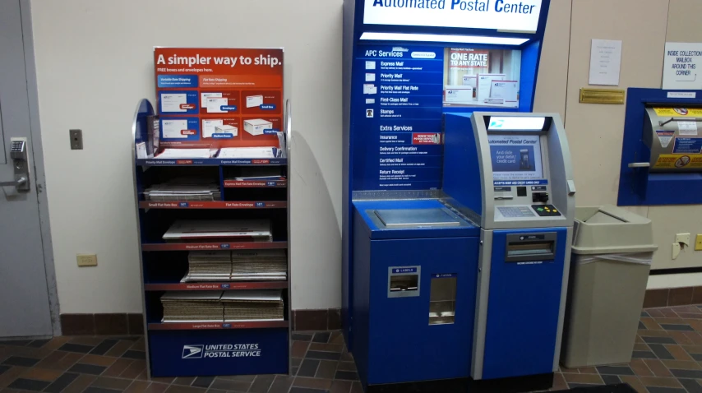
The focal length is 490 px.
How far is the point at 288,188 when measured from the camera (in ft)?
8.82

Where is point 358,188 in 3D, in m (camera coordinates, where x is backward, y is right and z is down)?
(-3.05, 0.05, -0.05)

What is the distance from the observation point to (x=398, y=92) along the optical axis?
296 centimetres

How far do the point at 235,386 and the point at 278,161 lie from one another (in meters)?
1.35

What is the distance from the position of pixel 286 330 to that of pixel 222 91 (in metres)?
1.55

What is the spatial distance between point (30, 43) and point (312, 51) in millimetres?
1738

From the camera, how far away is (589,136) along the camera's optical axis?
362cm

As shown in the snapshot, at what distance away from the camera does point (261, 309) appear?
9.53ft

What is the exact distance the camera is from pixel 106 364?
3.05 m

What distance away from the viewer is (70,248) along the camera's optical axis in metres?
3.26

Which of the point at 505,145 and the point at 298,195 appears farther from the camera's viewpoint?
the point at 298,195

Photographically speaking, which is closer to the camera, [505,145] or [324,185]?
[505,145]

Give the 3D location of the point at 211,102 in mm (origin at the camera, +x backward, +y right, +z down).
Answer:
(-3078, -884, -597)

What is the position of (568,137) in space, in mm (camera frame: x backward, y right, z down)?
(-3611, 1619, -438)

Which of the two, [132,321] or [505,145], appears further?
[132,321]

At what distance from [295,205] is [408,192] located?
0.79 metres

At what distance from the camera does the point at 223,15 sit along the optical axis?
3.05 meters

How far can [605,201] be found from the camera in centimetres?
373

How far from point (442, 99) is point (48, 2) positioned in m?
2.49

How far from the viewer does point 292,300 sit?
346 centimetres

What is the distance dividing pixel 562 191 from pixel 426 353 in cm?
114
